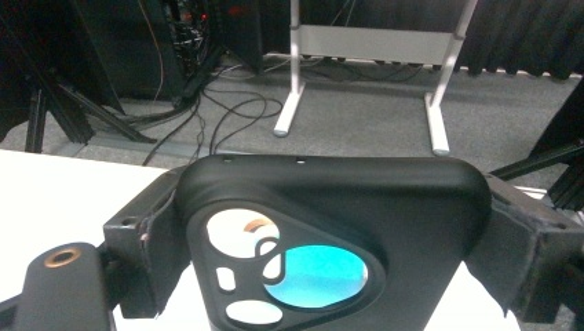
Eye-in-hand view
Prompt: What's the straight distance from the case @ (331, 182) over to the surface at (289, 316)? Use cm. Format: JSON
Response: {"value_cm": 4.7}

Prompt: Give the depth of the case @ (331, 182) relative to the camera. Use cm. Format: JSON
Response: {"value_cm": 7.0}

Prompt: Between the surface at (368, 138) and the surface at (328, 71), what's closest to the camera? Format: JSON
Response: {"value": "surface at (368, 138)"}

Prompt: the depth at the surface at (256, 151)? Use cm. Format: JSON
Response: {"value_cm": 139.3}

Prompt: The surface at (167, 247) is how far from the camera? Use cm. Format: JSON
Response: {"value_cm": 7.5}

Prompt: Say the depth of the surface at (475, 228). Use cm. Format: JSON
Response: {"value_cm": 7.4}

Prompt: Estimate the distance between the camera and the surface at (24, 130). Use cm. Format: JSON
Response: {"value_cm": 135.5}

Prompt: Could you check if the surface at (289, 316) is closer to the camera than 7 cm? Format: JSON
Response: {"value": false}

